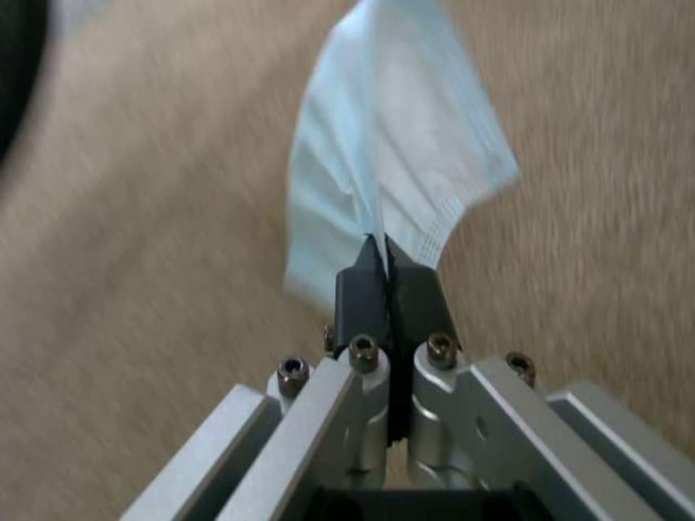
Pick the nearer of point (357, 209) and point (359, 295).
Point (359, 295).
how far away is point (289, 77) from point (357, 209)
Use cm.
25.4 cm.
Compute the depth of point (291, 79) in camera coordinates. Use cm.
36.9 cm.
